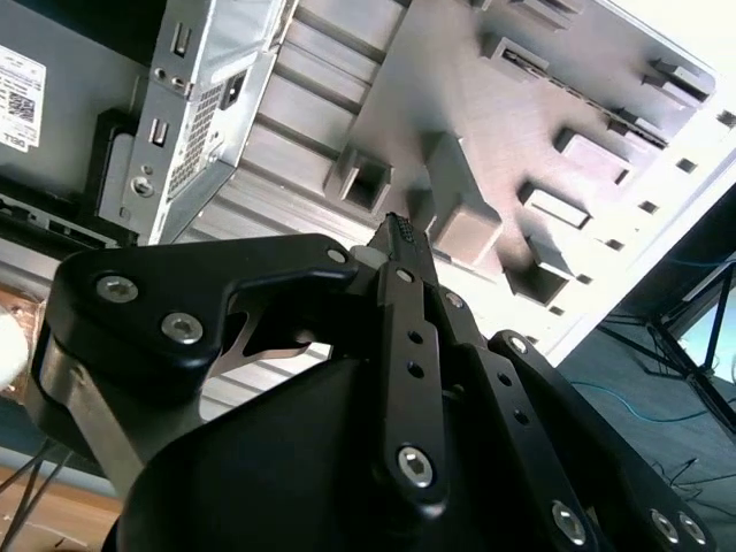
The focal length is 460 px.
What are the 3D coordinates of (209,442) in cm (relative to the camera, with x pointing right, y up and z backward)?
(-2.2, -2.4, -6.3)

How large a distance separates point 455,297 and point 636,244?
33.0 cm

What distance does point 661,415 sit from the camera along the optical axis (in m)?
1.662

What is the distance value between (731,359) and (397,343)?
166.0cm

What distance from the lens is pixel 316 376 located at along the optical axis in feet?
0.275

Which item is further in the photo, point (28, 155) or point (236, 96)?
point (236, 96)

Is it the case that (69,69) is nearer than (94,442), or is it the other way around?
(94,442)

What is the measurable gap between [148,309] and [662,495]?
10.1cm

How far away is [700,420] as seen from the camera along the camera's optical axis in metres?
1.672

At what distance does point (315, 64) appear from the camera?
32.4 centimetres

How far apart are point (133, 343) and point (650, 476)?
0.326ft

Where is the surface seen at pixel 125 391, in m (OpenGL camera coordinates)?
(-0.039, -0.019, -0.074)

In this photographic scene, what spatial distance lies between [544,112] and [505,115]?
0.028m

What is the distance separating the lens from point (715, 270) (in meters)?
1.066

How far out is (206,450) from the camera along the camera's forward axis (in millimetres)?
61

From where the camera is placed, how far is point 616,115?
31.5 centimetres

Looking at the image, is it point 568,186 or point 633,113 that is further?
point 568,186

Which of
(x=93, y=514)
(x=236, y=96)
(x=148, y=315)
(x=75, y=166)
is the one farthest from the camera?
(x=93, y=514)

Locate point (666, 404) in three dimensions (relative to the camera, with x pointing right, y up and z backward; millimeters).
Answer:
(1083, -477, -1629)

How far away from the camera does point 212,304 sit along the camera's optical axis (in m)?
0.084

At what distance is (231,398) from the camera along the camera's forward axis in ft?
1.657

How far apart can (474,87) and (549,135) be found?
6.7cm

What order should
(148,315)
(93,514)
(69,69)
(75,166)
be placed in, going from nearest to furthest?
(148,315), (69,69), (75,166), (93,514)
